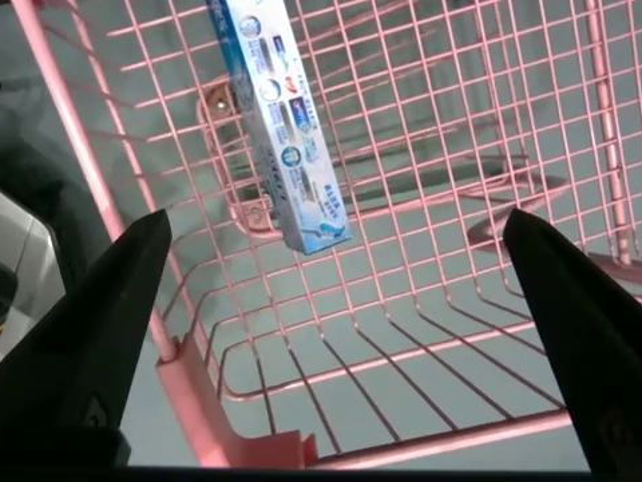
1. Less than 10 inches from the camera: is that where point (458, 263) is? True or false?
false
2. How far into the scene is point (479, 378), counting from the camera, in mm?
1009 millimeters
